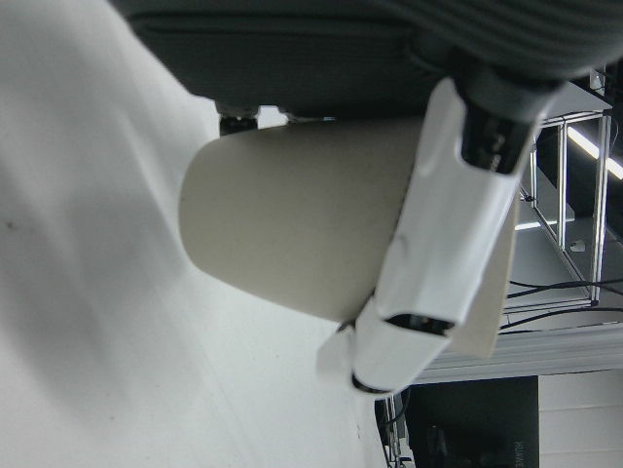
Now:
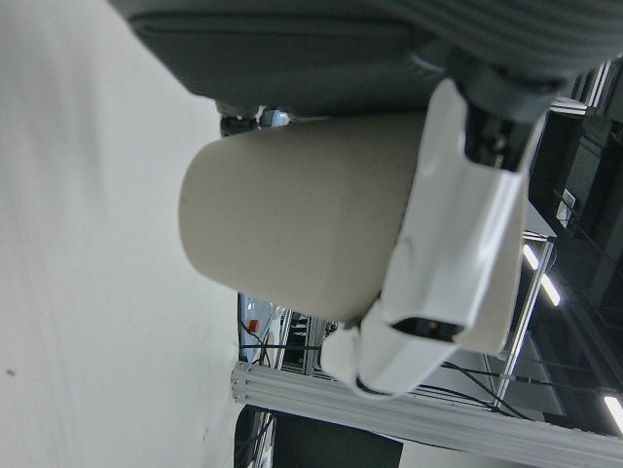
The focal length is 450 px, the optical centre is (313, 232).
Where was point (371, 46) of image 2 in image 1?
on the gripper
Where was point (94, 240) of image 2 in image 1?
[227, 289]
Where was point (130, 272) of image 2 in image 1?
[263, 306]
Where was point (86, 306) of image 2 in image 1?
[243, 362]
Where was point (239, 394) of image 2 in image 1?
hidden
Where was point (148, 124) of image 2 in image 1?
hidden
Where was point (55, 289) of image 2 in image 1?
[215, 358]
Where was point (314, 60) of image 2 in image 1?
on the gripper
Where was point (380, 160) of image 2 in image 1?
moved
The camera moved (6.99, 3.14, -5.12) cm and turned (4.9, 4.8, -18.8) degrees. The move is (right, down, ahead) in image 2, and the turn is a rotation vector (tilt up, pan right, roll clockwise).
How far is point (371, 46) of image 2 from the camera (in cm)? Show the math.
Same point in image 1: it moves with the camera, so can't triangulate
Depth ≈ 7.4 cm
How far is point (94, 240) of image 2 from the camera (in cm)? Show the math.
Same point in image 1: (227, 289)
Lens distortion: small
Corrected for the turn = (227, 289) rotated by (-4.9, -4.8, 18.8) degrees = (166, 291)
Parallax in x = 166 − 94 = 72 px
Pixels from centre = 166 − 313 = -147 px
Depth = (focal length × move right − pixels from centre × move ahead) ÷ parallax = (450 × 6.99 − (-147) × (-5.12)) ÷ 72 = (3145.5 − 752.64) ÷ 72 = 2392.86 ÷ 72 = 33.2 cm
